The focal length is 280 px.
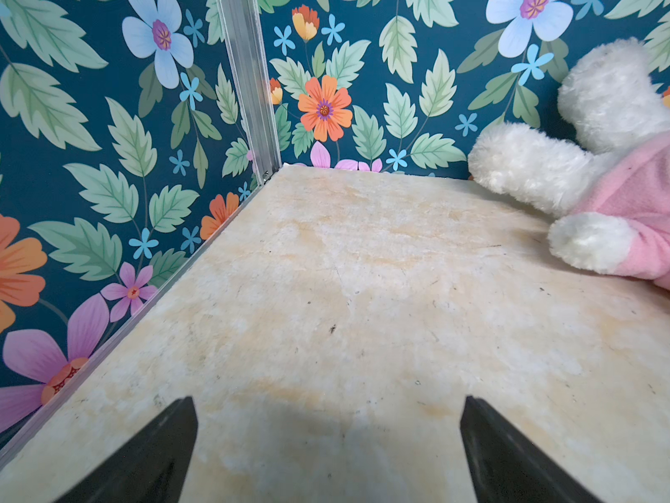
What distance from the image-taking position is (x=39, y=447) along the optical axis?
0.174 meters

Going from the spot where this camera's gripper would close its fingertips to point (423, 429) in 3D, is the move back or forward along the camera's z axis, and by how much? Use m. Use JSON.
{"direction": "forward", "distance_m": 0.076}

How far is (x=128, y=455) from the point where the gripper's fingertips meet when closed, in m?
0.057

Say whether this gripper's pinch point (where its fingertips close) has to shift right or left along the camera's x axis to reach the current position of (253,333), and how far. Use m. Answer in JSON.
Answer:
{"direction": "left", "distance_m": 0.066}

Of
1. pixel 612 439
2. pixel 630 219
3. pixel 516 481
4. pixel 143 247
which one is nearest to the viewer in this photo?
pixel 516 481

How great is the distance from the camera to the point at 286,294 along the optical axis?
0.850 feet

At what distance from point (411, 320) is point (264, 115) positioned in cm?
36.5

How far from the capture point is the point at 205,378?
0.202m

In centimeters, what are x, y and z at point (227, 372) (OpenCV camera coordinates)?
(-7.9, 8.3, 20.5)

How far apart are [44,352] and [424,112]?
47.3 cm

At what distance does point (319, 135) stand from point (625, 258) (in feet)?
1.222

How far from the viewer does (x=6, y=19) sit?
0.199m

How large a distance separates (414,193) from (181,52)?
0.332 m

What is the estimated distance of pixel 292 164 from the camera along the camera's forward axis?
1.567 feet

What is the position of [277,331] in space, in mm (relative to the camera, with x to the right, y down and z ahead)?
(-47, 62, 229)

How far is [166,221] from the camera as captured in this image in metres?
0.347

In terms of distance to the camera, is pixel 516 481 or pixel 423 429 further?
pixel 423 429

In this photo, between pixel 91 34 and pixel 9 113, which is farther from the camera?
pixel 91 34

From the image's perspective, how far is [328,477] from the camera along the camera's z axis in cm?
15.5

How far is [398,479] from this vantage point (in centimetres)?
15.2

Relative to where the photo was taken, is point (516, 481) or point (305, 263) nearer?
point (516, 481)

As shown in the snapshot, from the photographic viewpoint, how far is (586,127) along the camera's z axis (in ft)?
0.974

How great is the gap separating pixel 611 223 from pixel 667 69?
24.1 cm

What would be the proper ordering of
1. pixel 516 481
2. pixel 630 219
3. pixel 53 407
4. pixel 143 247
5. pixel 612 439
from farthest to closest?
1. pixel 143 247
2. pixel 630 219
3. pixel 53 407
4. pixel 612 439
5. pixel 516 481

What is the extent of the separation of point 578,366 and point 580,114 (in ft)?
0.819

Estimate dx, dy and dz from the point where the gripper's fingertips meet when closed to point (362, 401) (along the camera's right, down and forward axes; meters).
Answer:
(0.018, 0.041, 0.090)

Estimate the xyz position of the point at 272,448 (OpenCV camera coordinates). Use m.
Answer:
(-0.037, 0.110, 0.166)
